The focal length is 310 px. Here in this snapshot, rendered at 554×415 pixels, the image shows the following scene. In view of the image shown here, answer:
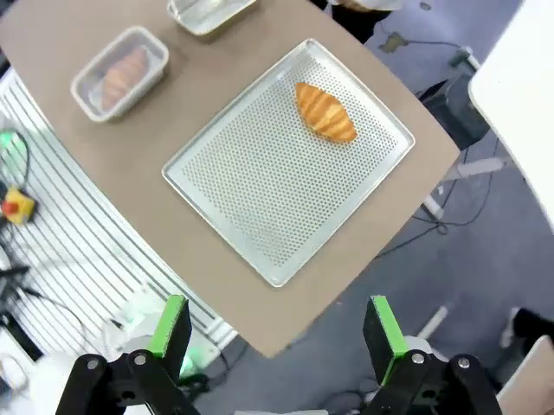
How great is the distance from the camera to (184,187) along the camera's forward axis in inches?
21.94

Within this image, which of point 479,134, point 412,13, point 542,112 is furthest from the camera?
point 412,13

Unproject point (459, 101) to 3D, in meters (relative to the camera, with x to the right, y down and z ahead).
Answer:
(0.769, -0.475, 1.125)

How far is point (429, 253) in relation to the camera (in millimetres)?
1560

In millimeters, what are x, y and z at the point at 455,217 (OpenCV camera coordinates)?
(995, 23, 1574)

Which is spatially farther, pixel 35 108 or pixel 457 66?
pixel 457 66

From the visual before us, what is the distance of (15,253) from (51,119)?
1.329ft

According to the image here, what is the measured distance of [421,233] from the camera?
1.555 metres

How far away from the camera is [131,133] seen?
0.552 metres

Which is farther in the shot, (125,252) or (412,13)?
(412,13)

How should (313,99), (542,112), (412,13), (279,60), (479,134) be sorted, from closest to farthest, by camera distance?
(313,99)
(279,60)
(542,112)
(479,134)
(412,13)

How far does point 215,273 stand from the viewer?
56.2 cm

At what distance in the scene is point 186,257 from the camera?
1.830 feet

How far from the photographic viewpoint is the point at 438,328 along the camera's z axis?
5.139ft

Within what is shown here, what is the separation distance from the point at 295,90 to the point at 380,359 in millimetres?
560

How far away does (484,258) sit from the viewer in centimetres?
159.6

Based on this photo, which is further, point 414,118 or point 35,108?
point 35,108

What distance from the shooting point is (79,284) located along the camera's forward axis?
0.667 meters

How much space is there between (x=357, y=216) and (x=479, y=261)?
148.2cm

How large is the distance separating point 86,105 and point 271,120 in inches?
14.10

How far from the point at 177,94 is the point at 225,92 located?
0.094 m

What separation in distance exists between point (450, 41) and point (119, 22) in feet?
6.394

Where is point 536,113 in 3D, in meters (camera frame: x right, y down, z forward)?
(0.748, -0.289, 0.655)
